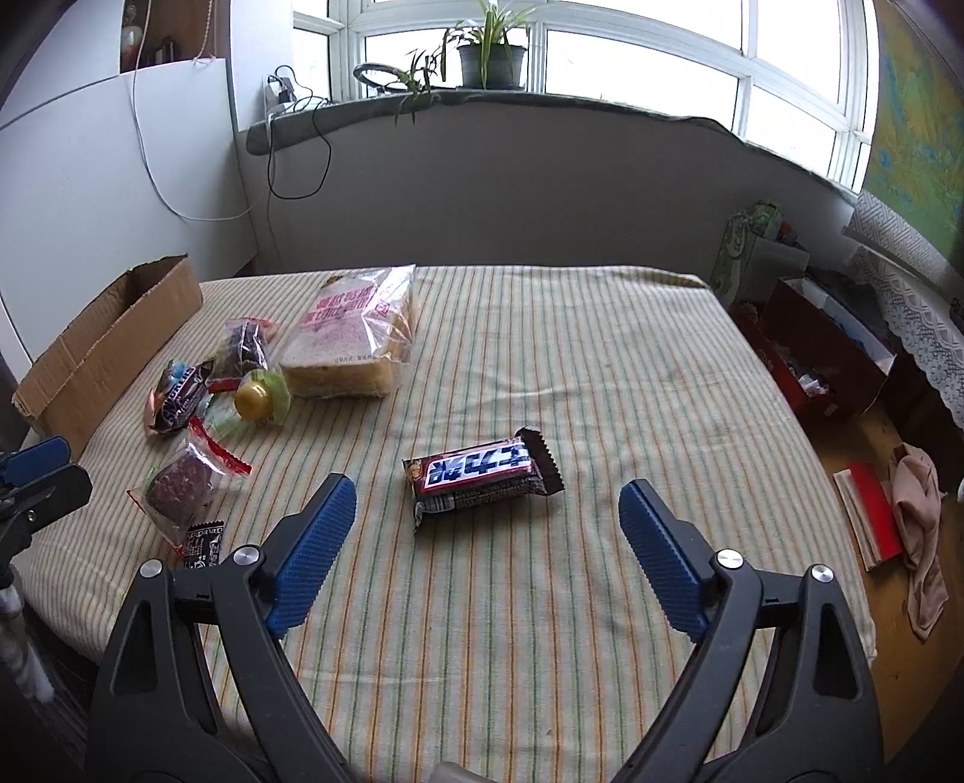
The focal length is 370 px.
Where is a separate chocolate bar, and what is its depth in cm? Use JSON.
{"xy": [493, 471], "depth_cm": 17.4}
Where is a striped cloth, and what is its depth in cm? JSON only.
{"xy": [507, 642], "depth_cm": 13.1}
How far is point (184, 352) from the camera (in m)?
0.28
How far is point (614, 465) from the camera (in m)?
0.20
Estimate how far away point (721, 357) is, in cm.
26.5
